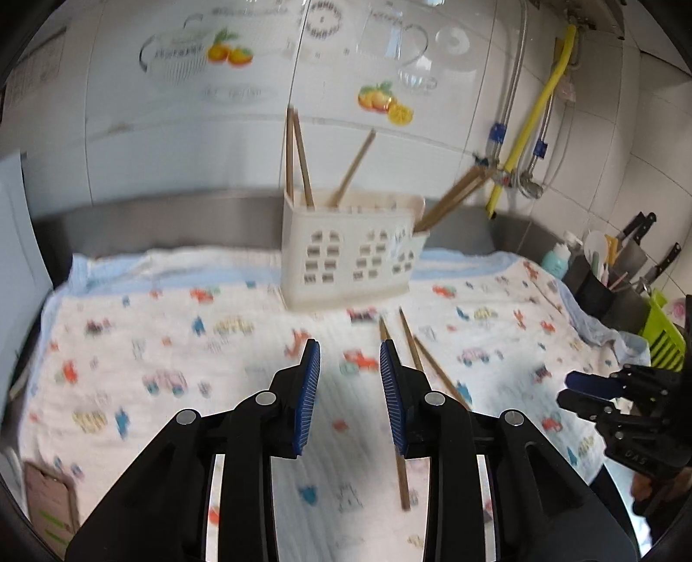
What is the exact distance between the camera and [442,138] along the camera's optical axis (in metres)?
0.41

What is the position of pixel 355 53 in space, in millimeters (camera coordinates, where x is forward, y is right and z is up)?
(281, 13, 326)

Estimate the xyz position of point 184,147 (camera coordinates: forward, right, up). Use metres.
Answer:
(0.293, -0.228, 0.188)

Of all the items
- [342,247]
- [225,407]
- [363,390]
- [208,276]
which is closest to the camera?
[225,407]

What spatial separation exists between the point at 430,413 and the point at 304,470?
178 mm

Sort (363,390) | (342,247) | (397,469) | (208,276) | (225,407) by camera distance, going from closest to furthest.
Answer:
(397,469) → (225,407) → (363,390) → (342,247) → (208,276)

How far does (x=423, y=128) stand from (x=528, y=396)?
44.4 centimetres

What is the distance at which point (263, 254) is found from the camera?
1.317ft

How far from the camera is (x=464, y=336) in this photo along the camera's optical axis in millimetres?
354

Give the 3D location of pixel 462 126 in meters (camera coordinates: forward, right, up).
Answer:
(0.399, 0.212, 0.283)

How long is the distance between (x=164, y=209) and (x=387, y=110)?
36.6 centimetres

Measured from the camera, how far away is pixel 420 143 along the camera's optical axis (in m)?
0.40

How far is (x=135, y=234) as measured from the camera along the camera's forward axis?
313mm

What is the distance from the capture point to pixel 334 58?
0.919ft

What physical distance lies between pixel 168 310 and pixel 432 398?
1.104 feet

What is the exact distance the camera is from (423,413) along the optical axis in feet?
0.24

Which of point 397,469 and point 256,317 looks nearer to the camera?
point 397,469

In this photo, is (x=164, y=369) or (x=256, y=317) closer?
(x=164, y=369)

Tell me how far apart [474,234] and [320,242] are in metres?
0.41

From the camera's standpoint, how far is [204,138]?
297 mm

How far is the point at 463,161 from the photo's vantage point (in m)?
0.45

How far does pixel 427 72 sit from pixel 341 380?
46.5 cm

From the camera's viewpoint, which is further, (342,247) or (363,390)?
(342,247)
